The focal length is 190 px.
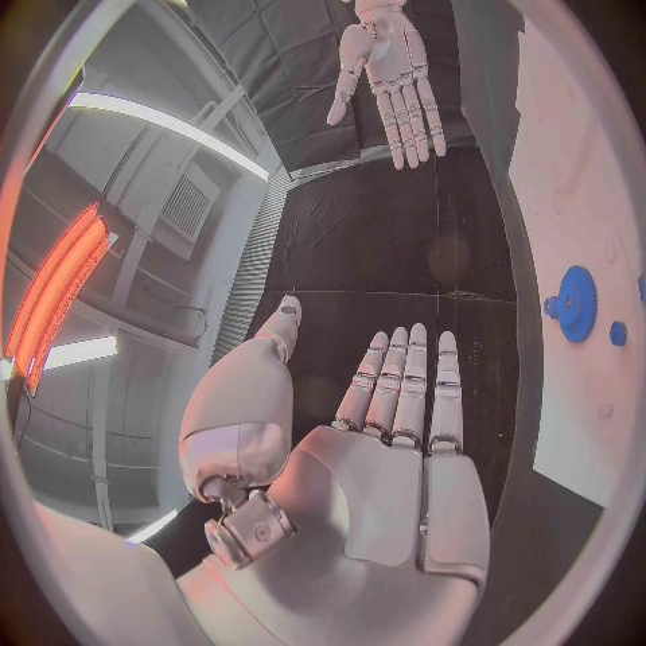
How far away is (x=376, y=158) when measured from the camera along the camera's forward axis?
104.3 centimetres

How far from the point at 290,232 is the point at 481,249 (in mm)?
1158

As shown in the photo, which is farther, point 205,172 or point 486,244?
point 205,172

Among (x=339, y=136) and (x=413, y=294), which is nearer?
(x=413, y=294)

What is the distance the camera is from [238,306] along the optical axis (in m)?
1.31

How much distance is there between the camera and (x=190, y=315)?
1584 mm

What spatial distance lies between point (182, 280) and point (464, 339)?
2.36m

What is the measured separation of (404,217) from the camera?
2.750 feet

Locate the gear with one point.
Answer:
(576, 300)

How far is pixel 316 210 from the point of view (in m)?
1.16

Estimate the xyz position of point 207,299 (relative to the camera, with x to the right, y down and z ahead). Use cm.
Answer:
(-113.1, -19.0, 153.3)

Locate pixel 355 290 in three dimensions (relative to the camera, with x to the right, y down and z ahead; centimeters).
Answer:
(14.0, -13.0, 85.5)

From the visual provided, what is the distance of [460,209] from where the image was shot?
2.303 ft

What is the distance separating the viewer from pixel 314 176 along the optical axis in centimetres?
129.8

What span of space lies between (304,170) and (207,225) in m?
1.17

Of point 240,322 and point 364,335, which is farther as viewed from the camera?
point 240,322

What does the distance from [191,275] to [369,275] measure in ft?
6.19

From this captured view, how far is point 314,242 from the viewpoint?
1.08 m
